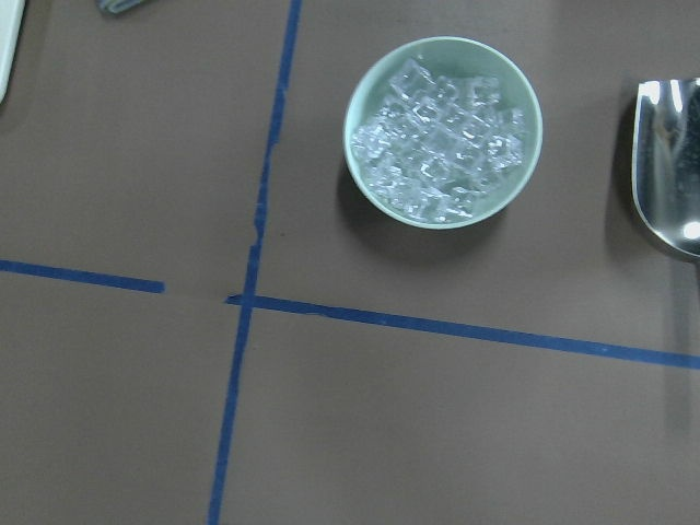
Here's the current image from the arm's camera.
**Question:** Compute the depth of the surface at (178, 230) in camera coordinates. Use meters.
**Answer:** The camera is 0.424 meters from the surface at (178, 230).

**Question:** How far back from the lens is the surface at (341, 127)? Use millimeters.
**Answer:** That's 415 millimeters.

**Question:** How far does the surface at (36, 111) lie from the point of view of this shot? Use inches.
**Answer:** It's 17.3 inches away.

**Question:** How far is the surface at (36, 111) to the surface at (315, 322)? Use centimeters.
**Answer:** It's about 30.6 centimeters.

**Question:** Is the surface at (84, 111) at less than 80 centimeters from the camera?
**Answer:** Yep.

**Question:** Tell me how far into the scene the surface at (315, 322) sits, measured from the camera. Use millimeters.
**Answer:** About 410 millimeters from the camera.

